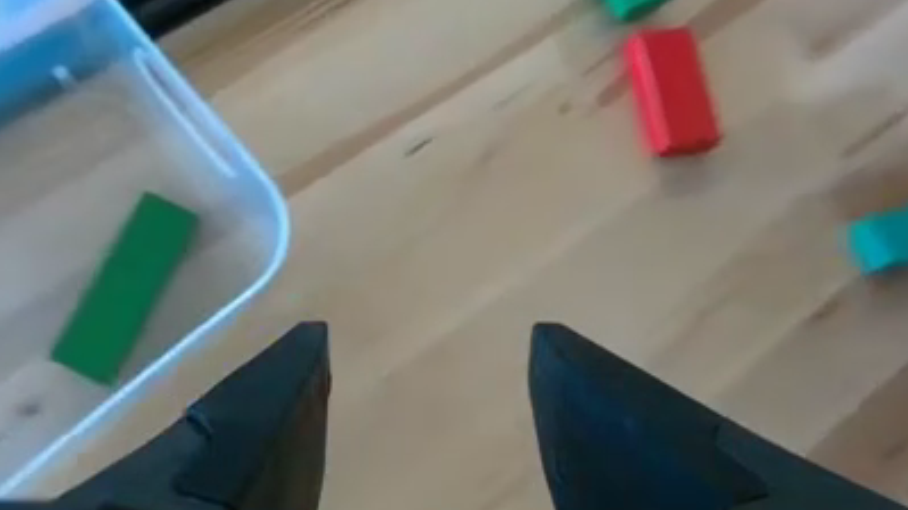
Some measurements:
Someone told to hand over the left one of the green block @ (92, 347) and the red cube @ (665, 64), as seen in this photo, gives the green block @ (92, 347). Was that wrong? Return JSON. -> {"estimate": "no"}
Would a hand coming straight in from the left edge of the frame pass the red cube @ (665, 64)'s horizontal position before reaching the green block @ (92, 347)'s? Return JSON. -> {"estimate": "no"}
